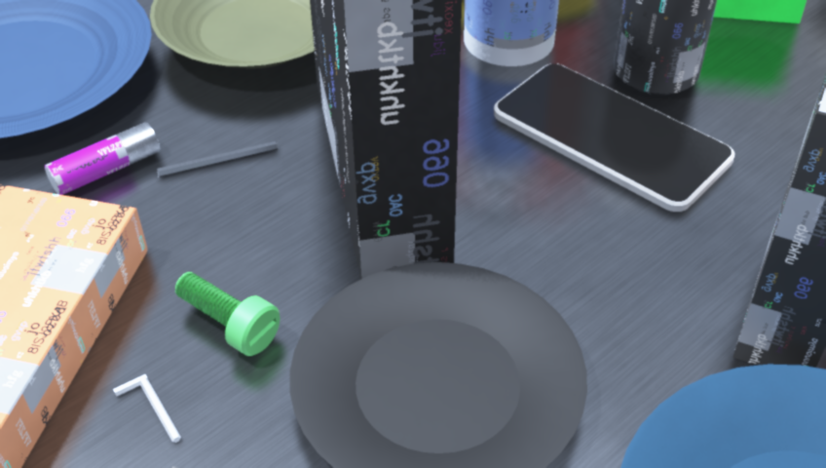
Input: Give me the range from the camera to the point at (377, 249).
Output: 58.6 centimetres.
Input: Now find how far the battery located at (102, 158) is from the point at (723, 129).
Output: 40.9 centimetres.
Input: How much further away from here is the battery located at (102, 158) than the hex key located at (153, 402)?
Output: 11.6 centimetres.
Input: How far apart, point to point, are the hex key located at (153, 402) and the phone located at (616, 136)?
Output: 34.0 centimetres.
Input: closest to cam between the phone located at (616, 136) and the point at (371, 140)?
Output: The point at (371, 140).
